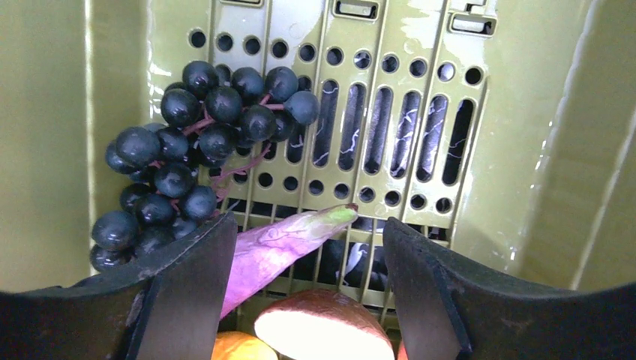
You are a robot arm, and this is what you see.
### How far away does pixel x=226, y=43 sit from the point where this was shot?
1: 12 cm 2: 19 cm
2

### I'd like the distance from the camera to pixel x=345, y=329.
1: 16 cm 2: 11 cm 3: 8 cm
1

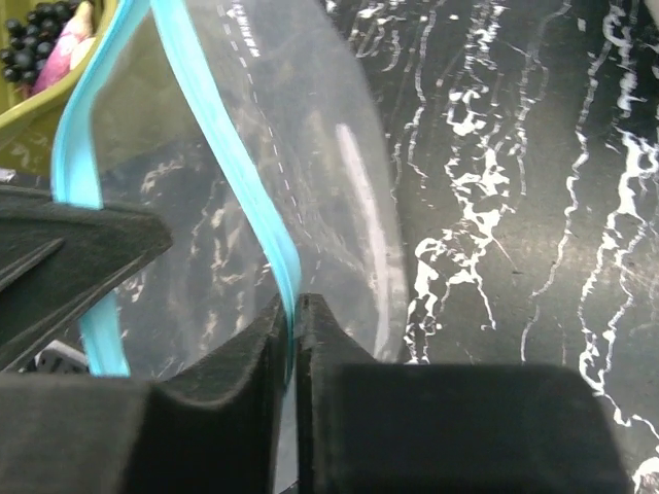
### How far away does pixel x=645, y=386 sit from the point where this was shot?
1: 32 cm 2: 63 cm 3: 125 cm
1

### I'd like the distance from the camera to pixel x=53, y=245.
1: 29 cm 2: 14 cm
2

